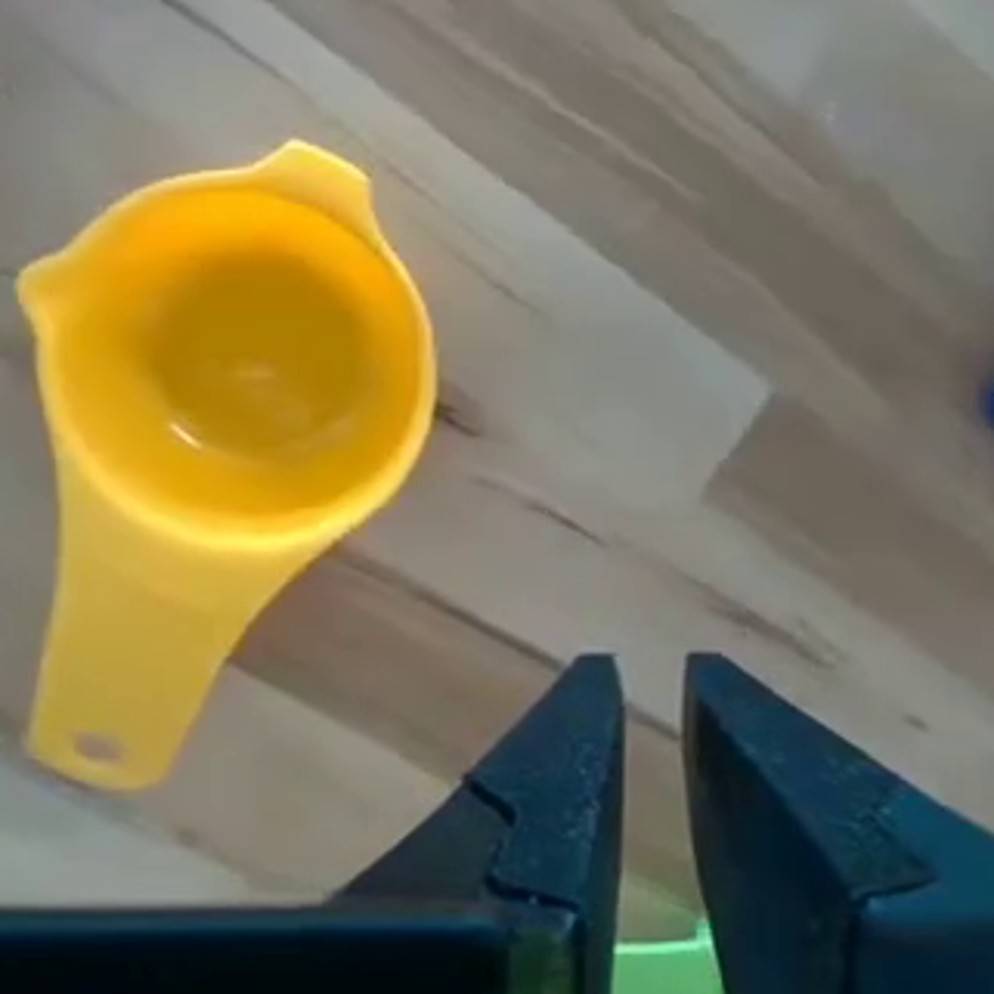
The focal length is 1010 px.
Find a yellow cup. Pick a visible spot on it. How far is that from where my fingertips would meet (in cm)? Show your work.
Where the fingertips would meet: pixel (662, 694), depth ≈ 10.9 cm
Yellow cup: pixel (221, 308), depth ≈ 21.0 cm
Forward = object depth - fingertip depth = 21.0 - 10.9 = 10.1 cm
Right of the fingertips ≈ -8.3 cm
Down from the fingertips ≈ -6.4 cm
Total distance = √(forward² + right² + down²) = √(10.1² + (-8.3)² + (-6.4)²) = 14.6 cm
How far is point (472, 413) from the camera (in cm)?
24.1
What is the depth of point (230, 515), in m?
0.20
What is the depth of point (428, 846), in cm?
6.4
